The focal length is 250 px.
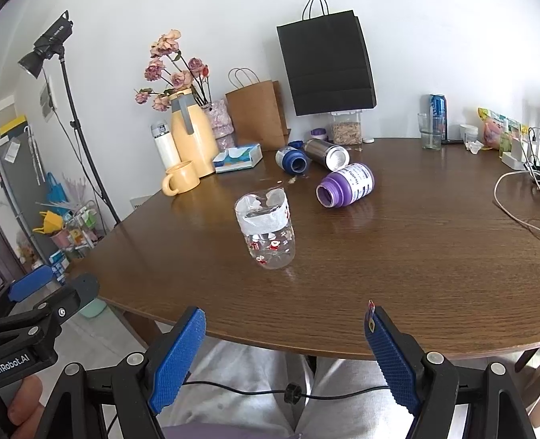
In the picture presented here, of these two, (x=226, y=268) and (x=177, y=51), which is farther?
(x=177, y=51)

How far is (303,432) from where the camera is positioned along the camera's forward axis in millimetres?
210

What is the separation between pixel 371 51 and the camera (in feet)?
1.999

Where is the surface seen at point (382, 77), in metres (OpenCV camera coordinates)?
(0.356, -0.476, 0.646)

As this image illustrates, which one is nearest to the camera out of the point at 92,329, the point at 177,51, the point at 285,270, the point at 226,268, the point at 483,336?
the point at 483,336

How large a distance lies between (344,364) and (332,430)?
9.1cm

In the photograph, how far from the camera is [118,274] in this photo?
409 mm

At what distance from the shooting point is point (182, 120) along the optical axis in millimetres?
689

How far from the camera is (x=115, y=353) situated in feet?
3.587

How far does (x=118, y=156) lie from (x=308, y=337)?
1.492 m

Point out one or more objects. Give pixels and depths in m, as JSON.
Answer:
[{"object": "purple bottle", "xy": [345, 184], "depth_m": 0.376}, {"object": "steel flask", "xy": [327, 153], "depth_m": 0.529}, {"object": "blue bottle", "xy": [292, 159], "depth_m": 0.552}]

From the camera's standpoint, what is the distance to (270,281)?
0.982 feet

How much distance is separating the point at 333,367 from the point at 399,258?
166 mm

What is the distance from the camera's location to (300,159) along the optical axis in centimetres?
56.9

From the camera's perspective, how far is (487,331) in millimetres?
148

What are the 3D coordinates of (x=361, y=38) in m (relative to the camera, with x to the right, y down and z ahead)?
(0.242, -0.517, 0.515)

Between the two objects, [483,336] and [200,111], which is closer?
[483,336]

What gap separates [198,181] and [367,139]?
0.553 meters
